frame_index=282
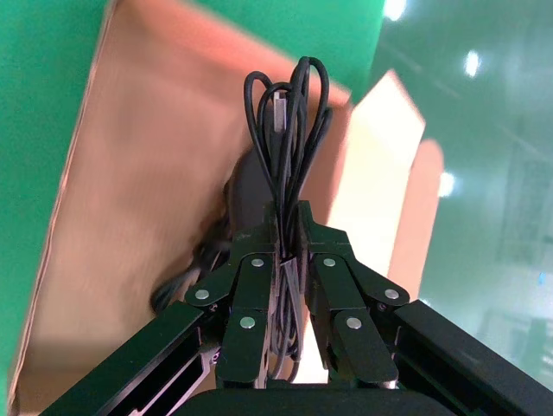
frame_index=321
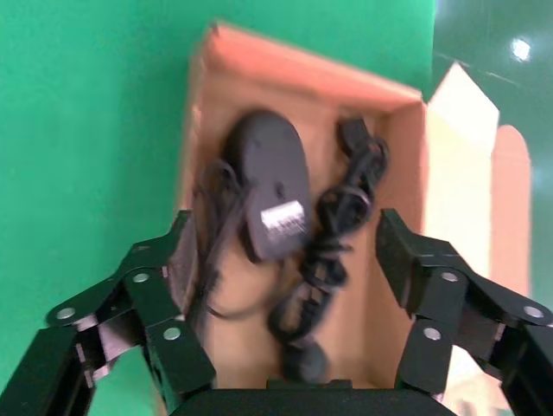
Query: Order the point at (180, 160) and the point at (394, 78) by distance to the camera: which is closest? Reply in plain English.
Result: Closer: the point at (180, 160)
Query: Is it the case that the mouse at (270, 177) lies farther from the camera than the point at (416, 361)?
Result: yes
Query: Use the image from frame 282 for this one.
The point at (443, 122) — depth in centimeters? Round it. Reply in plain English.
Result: Maybe 47 cm.
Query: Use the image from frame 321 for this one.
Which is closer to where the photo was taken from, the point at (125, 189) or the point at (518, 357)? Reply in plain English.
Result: The point at (518, 357) is in front.
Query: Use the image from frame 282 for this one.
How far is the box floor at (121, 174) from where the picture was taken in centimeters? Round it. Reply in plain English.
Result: It's 24 cm away.
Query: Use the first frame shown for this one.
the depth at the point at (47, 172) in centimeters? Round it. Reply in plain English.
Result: The point at (47, 172) sits about 22 cm away.
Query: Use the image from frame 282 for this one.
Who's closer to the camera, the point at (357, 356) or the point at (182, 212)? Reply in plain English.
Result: the point at (357, 356)
